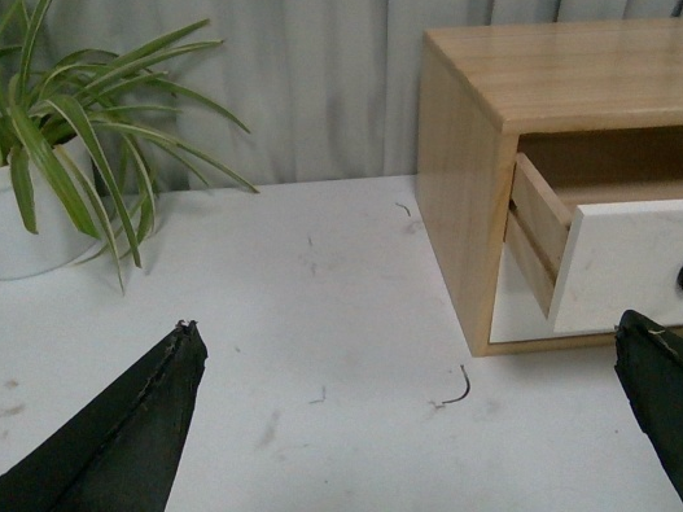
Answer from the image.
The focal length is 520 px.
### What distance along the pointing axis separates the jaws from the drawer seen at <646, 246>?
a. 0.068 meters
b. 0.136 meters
b

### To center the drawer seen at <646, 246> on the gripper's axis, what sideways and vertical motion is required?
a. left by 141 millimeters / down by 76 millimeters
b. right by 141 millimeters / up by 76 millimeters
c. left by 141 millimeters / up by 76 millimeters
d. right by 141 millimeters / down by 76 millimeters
d

